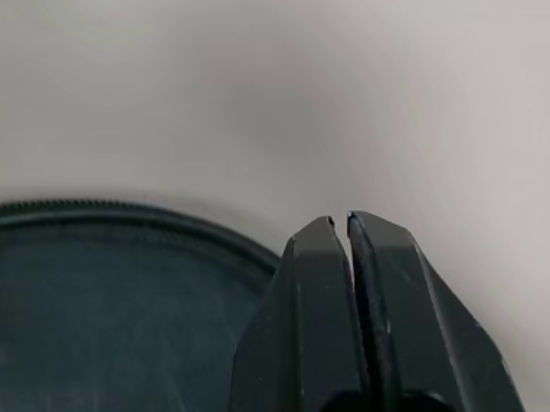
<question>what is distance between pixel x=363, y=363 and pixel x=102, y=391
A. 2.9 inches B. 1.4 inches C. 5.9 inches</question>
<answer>A</answer>
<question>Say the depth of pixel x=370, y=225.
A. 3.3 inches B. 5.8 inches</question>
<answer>A</answer>
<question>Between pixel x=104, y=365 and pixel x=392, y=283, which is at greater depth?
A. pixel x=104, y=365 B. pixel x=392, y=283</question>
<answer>A</answer>
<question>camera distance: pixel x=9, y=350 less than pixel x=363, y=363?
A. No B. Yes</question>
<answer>A</answer>
